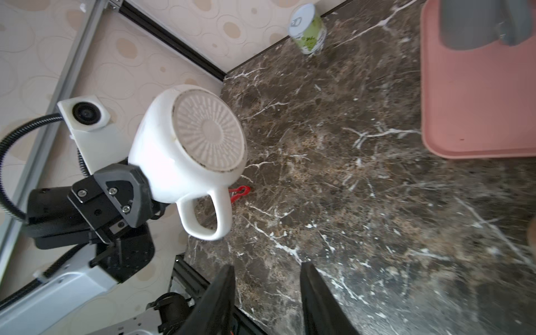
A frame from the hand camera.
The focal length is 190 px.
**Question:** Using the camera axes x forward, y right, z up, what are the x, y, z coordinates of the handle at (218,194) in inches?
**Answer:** (6.2, -1.6, -0.9)

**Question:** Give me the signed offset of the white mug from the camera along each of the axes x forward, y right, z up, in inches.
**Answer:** (5.7, -2.4, 0.4)

